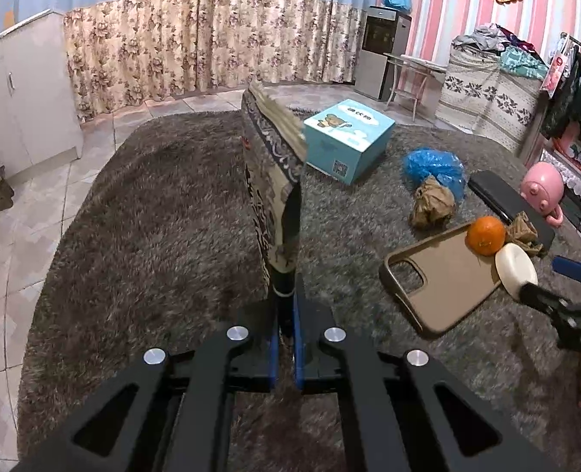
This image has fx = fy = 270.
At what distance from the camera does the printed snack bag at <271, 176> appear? 7.6 centimeters or so.
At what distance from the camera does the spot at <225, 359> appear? 6.5 centimeters or so.
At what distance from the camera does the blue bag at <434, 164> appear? 25.0 centimeters or so.
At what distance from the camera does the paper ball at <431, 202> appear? 21.0 centimeters or so.
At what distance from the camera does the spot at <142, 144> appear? 26.7 centimeters or so.
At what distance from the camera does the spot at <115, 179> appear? 22.1 centimeters or so.
